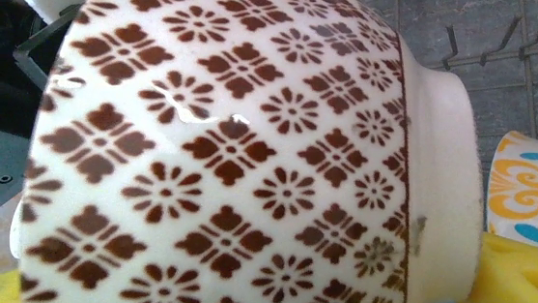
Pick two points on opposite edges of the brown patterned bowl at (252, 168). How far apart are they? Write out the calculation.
Real size ≈ 7.1 cm
Edges: (33, 140), (474, 140)
Size in pixels = 474 − 33 = 441 px
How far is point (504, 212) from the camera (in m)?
0.193
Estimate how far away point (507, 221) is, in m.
0.191
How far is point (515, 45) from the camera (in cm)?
34.2
